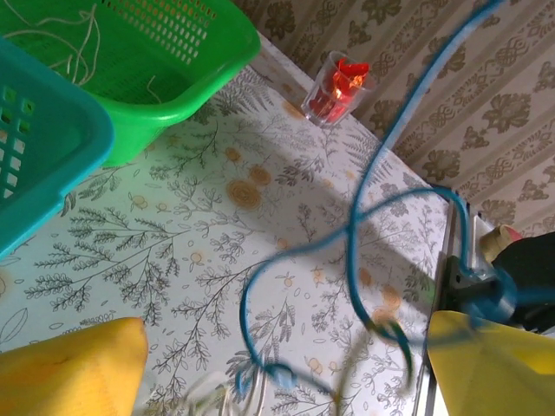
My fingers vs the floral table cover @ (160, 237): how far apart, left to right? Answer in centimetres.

10.0 cm left

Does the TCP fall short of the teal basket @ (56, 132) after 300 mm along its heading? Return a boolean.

false

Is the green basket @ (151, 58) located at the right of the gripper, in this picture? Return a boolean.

false

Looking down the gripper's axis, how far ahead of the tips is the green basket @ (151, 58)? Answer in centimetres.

36.3 cm

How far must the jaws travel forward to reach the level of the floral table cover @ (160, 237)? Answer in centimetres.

16.8 cm

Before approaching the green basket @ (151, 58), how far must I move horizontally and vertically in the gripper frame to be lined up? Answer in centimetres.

15.6 cm left, then 5.9 cm up

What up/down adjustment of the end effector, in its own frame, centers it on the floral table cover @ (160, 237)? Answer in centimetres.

7.0 cm down

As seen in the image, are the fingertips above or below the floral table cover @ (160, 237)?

below

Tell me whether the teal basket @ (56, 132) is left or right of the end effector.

left

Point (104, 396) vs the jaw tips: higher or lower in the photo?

lower

